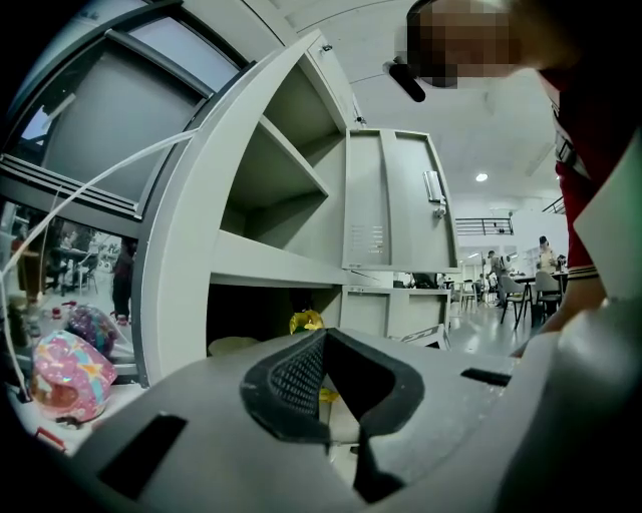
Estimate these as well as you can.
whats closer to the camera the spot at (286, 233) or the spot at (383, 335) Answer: spot at (383, 335)
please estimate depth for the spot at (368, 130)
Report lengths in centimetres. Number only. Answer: 36.3
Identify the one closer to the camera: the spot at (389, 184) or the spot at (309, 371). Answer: spot at (309, 371)
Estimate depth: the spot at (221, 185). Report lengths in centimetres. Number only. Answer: 8.9
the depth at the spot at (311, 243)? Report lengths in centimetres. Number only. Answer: 37.4
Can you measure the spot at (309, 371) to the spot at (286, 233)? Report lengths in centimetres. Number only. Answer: 37.9
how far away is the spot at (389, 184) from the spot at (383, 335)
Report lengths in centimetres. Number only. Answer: 33.8
